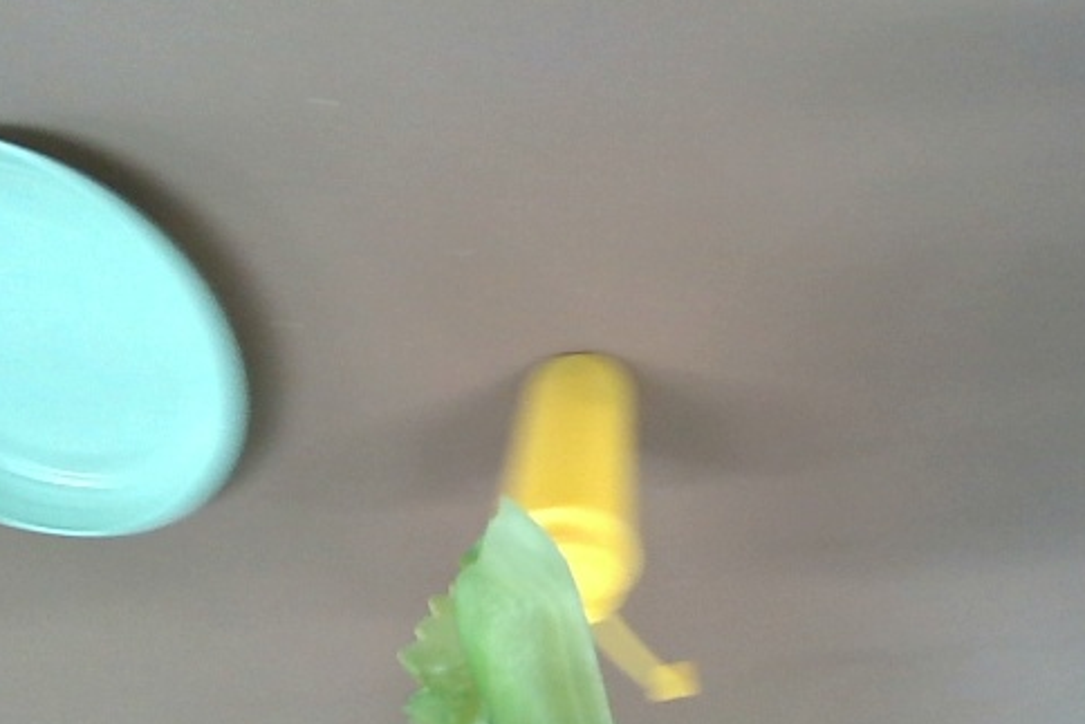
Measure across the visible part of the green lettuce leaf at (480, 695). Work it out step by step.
Physical size: about 3.6 cm
Endpoints: (408, 716), (598, 661)
Apparent size = sqrt((598 - 408)^2 + (716 - 661)^2) = 198 px
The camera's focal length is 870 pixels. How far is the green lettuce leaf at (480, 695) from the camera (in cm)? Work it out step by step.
Distance = focal length * physical size / apparent size = 870 * 3.6 / 198 = 15.8 cm
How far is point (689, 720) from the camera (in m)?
0.55
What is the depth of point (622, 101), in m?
0.35
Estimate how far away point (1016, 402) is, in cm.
42.0
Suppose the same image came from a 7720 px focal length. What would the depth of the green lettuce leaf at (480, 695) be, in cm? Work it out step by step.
Distance = focal length * physical size / apparent size = 7720 * 3.6 / 198 = 140.4 cm
